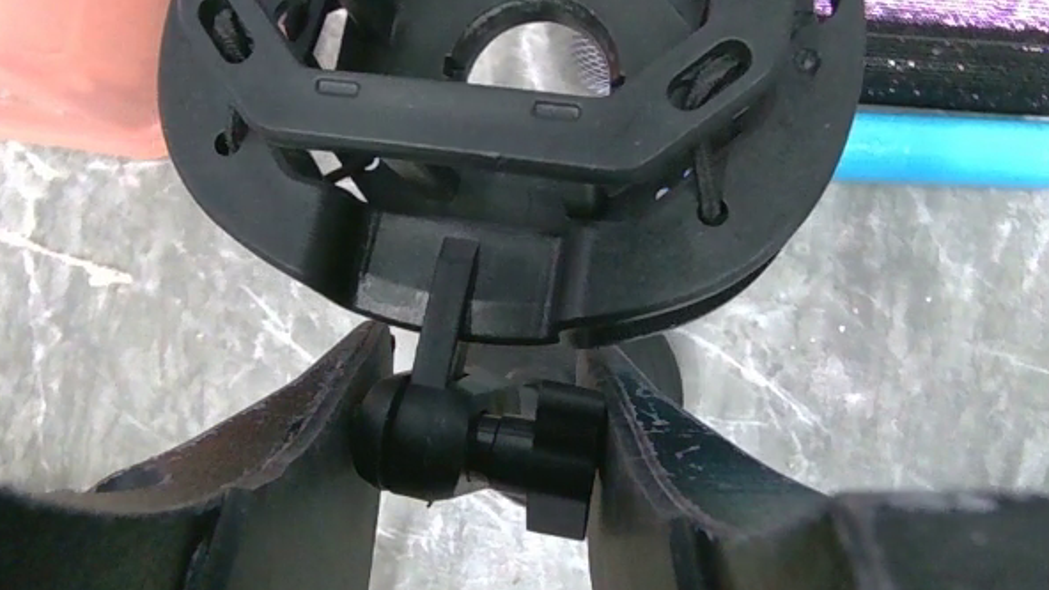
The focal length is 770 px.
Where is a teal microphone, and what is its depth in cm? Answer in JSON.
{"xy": [906, 149], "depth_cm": 35.1}
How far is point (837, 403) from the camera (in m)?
0.376
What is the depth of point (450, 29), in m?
0.151
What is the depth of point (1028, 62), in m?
0.348
